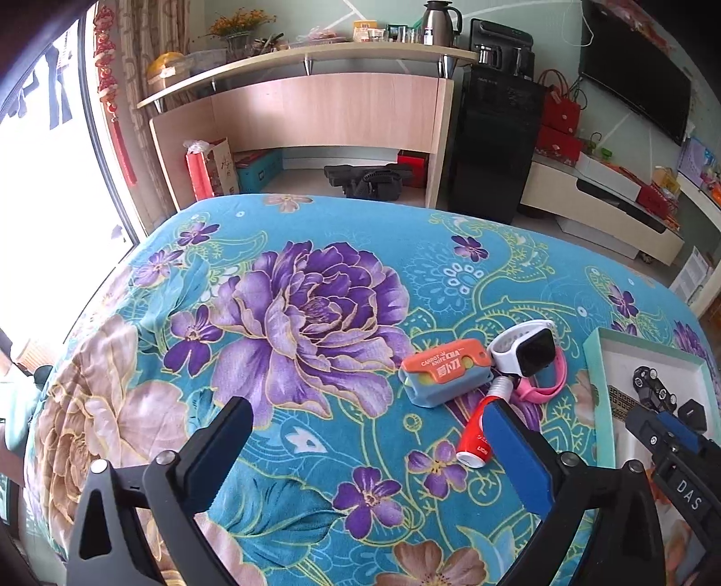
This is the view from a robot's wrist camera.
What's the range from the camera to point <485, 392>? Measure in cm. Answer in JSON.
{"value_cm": 20.1}
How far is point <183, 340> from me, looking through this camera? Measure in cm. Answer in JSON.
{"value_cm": 21.7}
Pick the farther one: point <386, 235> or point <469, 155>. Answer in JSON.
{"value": "point <469, 155>"}
